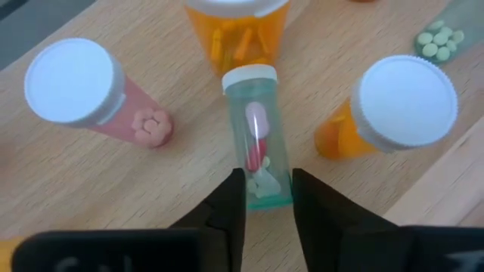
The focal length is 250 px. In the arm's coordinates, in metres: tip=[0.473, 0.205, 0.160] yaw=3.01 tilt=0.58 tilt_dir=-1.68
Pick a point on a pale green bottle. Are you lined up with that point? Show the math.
Pale green bottle: at (257, 143)
Where the gripper would land: (267, 181)
Error right in the image: about -0.005 m
Error up in the image: about 0.014 m
Image right, in the arm's axes = (cos(yaw), sin(yaw)) = (cos(3.01), sin(3.01)) = (-0.991, 0.131)
Image up, in the arm's axes = (-sin(yaw), cos(yaw)) = (-0.131, -0.991)
Move = error right * image right + error up * image up = -0.005 * (-0.991, 0.131) + 0.014 * (-0.131, -0.991) = (0.003, -0.015) m
New position = tip + move = (0.473, 0.205) + (0.003, -0.015) = (0.476, 0.190) m
Length of the move = sqrt(0.003^2 + (-0.015)^2) = 0.015 m
Lined up (within 0.02 m)? 0.015 < 0.02, so yes
